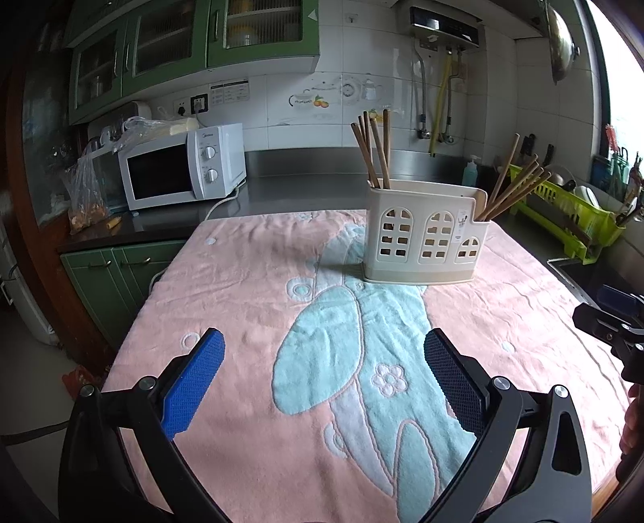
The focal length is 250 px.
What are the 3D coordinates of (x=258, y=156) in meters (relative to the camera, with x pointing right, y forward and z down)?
(-0.295, 1.010, -0.461)

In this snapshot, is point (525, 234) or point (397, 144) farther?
point (397, 144)

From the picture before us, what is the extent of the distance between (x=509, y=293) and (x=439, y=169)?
965 mm

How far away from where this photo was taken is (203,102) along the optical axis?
0.844 meters

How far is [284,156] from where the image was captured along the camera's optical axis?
1021mm

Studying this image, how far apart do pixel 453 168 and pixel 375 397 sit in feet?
4.055

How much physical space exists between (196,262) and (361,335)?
12.61 inches

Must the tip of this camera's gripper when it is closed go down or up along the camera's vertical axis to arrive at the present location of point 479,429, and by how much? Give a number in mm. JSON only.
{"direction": "down", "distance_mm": 18}

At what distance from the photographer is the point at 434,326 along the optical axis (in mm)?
288

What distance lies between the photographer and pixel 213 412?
188 millimetres

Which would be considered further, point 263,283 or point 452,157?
point 452,157

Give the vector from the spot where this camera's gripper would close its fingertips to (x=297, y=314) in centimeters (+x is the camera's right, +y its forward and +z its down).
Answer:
(-3.4, 17.9, 3.5)

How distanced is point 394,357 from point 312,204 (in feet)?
1.776

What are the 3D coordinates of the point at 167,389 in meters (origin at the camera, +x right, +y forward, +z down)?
(-0.052, 0.062, 0.043)

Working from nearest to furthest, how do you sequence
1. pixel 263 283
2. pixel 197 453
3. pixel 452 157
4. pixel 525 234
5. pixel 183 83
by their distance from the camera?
pixel 197 453
pixel 263 283
pixel 525 234
pixel 183 83
pixel 452 157

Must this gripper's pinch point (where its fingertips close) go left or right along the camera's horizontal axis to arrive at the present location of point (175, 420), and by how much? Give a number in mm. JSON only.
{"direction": "left", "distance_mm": 49}

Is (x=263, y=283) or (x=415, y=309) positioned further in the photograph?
(x=263, y=283)

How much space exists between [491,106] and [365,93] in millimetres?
612

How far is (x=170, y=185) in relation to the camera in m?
0.705

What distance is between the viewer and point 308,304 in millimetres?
327

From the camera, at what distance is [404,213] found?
1.012 ft

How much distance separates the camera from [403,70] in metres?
0.848

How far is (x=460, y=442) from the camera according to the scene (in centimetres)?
15.7

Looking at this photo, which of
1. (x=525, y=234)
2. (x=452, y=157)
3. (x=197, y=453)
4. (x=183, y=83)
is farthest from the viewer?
(x=452, y=157)

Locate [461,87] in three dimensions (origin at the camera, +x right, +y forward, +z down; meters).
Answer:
(0.682, 0.869, -0.860)

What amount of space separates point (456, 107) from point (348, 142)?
0.594 metres

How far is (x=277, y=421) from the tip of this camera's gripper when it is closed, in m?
0.134
